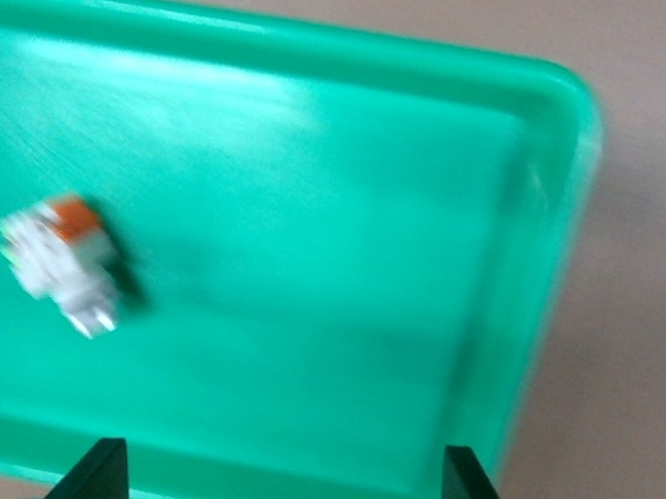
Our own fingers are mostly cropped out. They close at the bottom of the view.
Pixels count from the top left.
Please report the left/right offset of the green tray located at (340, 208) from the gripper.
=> Approximately 2.0 cm right.
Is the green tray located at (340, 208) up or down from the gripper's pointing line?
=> Move the gripper up.
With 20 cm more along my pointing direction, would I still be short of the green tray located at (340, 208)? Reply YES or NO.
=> NO
